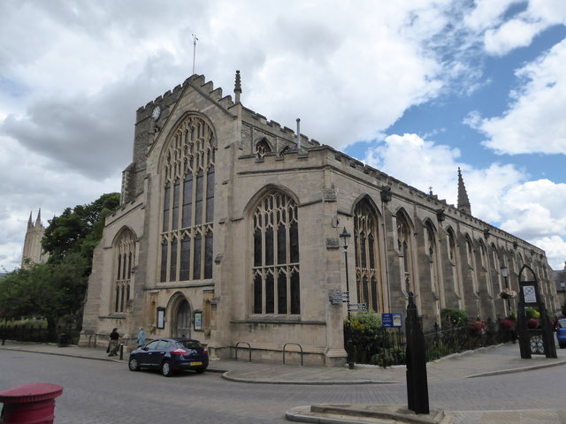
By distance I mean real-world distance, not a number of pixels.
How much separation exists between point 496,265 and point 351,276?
86.9ft

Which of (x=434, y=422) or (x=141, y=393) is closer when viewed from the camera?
(x=434, y=422)

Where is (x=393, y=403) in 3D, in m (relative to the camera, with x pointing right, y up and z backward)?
(2.48, -4.28, -9.09)

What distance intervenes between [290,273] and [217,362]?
492cm

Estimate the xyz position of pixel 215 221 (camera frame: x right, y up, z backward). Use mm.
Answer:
(-3434, -471, -20656)

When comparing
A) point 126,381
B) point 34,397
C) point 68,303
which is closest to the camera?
point 34,397

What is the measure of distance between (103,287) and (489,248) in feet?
105

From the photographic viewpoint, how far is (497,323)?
25797 millimetres

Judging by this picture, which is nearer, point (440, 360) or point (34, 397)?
point (34, 397)

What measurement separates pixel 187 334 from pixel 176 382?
315 inches

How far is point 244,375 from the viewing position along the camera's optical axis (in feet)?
45.9

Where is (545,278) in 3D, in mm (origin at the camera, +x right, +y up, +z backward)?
(32798, -8352, -50906)

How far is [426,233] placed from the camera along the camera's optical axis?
25453 millimetres

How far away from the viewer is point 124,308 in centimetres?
2577

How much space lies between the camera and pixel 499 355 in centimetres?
1877

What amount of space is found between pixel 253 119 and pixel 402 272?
12093 mm

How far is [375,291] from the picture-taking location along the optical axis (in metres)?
20.6

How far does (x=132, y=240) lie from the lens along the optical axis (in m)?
26.5

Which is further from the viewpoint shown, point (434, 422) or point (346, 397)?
point (346, 397)

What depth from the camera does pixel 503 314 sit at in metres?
35.2

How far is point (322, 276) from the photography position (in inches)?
652

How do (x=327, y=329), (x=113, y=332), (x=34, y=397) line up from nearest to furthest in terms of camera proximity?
(x=34, y=397)
(x=327, y=329)
(x=113, y=332)

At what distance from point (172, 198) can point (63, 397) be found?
48.7 feet
